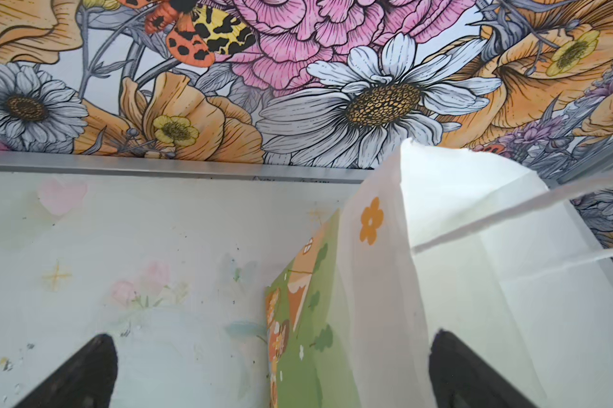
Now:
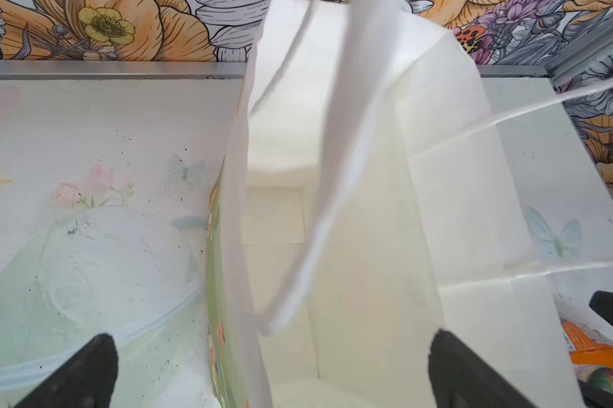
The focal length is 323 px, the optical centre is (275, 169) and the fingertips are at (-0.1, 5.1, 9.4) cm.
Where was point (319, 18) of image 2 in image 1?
[444, 164]
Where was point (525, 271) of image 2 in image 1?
out of view
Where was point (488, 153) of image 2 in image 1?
[590, 286]
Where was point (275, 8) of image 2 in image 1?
[407, 154]
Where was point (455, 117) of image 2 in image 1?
[552, 249]
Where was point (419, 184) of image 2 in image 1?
[517, 311]
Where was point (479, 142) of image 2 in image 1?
[582, 275]
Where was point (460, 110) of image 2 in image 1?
[557, 242]
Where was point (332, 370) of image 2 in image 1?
out of view
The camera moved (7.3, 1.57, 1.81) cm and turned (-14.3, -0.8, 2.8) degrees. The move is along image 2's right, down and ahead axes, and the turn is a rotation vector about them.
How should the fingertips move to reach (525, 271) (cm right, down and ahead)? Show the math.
Same point in image 1: out of view, so can't triangulate
Estimated depth ≈ 15.3 cm
Right of the camera ≈ 11.9 cm
Down from the camera ≈ 4.5 cm
From the fingertips = (right, down, depth) − fingertips = (11.9, 4.5, 15.3) − (-0.1, 5.1, 9.4) = (12.0, -0.6, 5.9) cm
Between the fingers? no
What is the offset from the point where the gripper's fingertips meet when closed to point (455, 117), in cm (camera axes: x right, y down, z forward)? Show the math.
Same point in image 1: (552, 249)
Lens distortion: small
With the camera's turn undone = (552, 249) rotated by (14.3, 0.8, -2.8) degrees = (555, 154)
Parallax in x = 555 − 455 = 100 px
Pixels from centre = 555 − 275 = 280 px
Depth = (focal length × move right − pixels from centre × move ahead) ÷ parallax = (323 × 7.3 − 280 × 1.81) ÷ 100 = (2357.9 − 506.8) ÷ 100 = 1851.1 ÷ 100 = 18.5 cm
Right of the camera ≈ 10.4 cm
Down from the camera ≈ -2.8 cm
From the fingertips = (right, down, depth) − fingertips = (10.4, -2.8, 18.5) − (-0.1, 5.1, 9.4) = (10.5, -7.9, 9.1) cm
Between the fingers? no
